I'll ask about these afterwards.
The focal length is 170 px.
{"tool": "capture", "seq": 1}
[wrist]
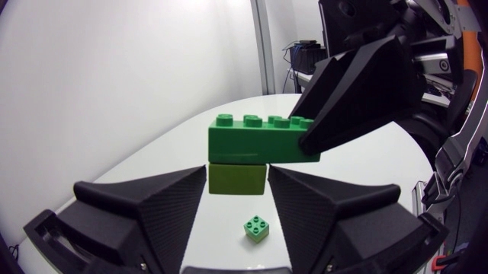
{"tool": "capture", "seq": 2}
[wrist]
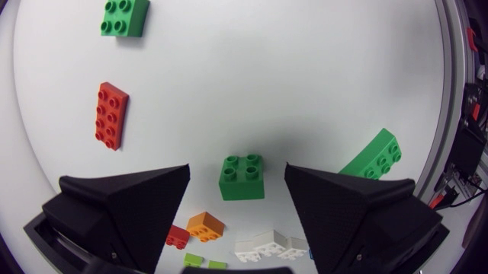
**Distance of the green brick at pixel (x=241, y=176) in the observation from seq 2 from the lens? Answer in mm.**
About 120 mm.

